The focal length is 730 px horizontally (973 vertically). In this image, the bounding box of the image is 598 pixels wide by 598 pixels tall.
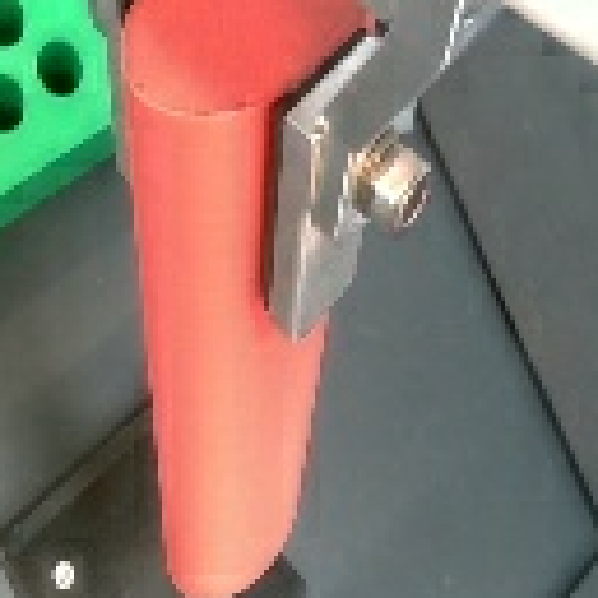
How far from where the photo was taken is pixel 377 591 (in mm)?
427

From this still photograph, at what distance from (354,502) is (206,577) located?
0.731 ft

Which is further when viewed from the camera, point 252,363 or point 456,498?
point 456,498

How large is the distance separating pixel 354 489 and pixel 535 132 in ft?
0.65

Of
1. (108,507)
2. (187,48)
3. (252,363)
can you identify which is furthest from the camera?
(108,507)

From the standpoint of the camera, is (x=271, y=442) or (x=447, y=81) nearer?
(x=271, y=442)

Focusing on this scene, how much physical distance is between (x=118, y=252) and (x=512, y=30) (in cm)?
25.7

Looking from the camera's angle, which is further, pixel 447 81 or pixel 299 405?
pixel 447 81

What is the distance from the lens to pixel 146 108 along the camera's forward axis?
0.12m

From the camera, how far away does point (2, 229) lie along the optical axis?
36.2cm

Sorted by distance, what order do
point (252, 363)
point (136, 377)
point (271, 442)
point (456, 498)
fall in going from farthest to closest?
point (456, 498)
point (136, 377)
point (271, 442)
point (252, 363)

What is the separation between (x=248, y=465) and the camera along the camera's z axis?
18.1 cm

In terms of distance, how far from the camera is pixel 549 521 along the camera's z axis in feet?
1.60

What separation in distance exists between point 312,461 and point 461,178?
0.17 m

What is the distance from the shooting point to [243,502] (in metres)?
0.19

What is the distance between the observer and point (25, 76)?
331 millimetres

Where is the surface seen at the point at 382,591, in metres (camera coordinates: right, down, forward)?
(0.048, 0.129, 0.429)

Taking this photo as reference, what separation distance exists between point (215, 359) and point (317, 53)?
2.18 inches

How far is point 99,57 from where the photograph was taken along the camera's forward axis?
0.35 m

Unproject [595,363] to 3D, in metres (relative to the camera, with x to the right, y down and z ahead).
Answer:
(0.183, 0.032, 0.481)

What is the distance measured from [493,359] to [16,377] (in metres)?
0.30

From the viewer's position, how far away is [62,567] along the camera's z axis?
0.34 meters

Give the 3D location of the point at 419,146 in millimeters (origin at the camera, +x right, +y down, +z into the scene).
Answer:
(76, -73, 488)
